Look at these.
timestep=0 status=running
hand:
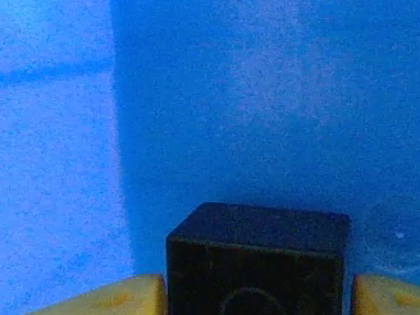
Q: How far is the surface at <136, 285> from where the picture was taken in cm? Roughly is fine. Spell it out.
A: nine centimetres
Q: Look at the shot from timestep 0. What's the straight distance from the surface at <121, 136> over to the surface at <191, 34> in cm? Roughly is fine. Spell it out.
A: three centimetres
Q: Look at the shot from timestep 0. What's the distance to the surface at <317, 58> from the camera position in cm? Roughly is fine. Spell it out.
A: ten centimetres
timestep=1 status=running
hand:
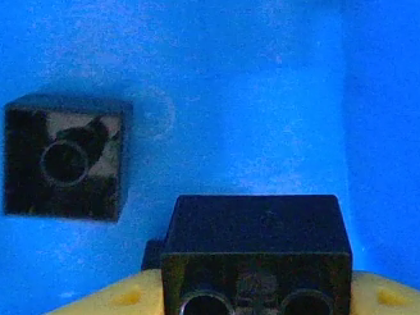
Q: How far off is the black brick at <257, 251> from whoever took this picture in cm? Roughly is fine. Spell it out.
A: eight centimetres
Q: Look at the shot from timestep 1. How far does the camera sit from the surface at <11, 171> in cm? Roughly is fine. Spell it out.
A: fourteen centimetres
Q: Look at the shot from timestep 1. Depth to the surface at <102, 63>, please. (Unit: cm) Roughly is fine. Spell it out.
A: fifteen centimetres
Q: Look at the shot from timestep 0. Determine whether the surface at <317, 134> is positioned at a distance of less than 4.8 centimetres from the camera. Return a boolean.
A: false
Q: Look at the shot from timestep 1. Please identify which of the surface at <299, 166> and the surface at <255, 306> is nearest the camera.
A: the surface at <255, 306>
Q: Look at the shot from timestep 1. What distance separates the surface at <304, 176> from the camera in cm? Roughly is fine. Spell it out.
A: seventeen centimetres
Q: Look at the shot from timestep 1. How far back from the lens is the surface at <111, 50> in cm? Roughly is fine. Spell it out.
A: fifteen centimetres
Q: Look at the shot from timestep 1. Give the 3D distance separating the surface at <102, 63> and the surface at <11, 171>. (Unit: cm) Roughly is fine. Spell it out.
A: four centimetres
